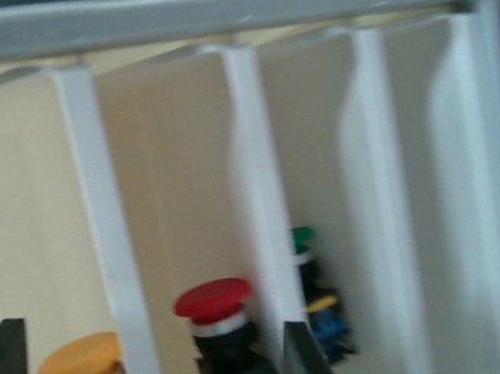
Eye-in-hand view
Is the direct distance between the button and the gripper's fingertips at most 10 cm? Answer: Yes.
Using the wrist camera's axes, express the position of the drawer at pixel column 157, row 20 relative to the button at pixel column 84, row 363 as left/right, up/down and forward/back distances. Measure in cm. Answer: Right by 3.2 cm, up by 13.3 cm, back by 2.9 cm.
